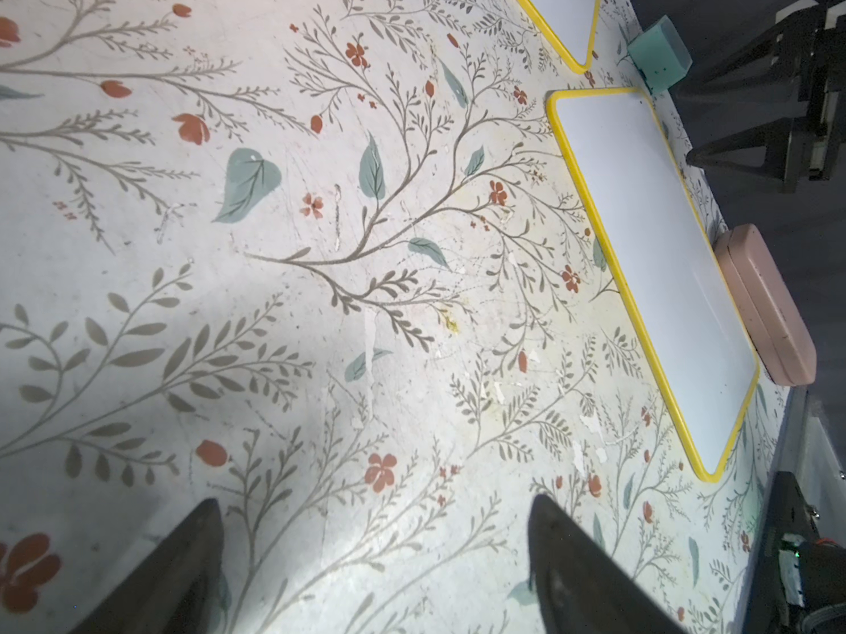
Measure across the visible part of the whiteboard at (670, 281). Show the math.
Physical span ≈ 30.8 cm
Endpoints: (590, 90), (736, 438)
Apparent span = √((736 − 590)² + (438 − 90)²) = 377 px
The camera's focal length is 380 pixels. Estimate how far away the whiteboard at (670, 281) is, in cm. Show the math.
Depth = focal length × physical span / apparent span = 380 × 30.8 / 377 = 31.0 cm
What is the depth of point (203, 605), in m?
0.08
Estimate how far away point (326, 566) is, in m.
0.13
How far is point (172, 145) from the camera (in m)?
0.13
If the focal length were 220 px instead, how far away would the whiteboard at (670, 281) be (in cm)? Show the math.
Depth = focal length × physical span / apparent span = 220 × 30.8 / 377 = 18.0 cm
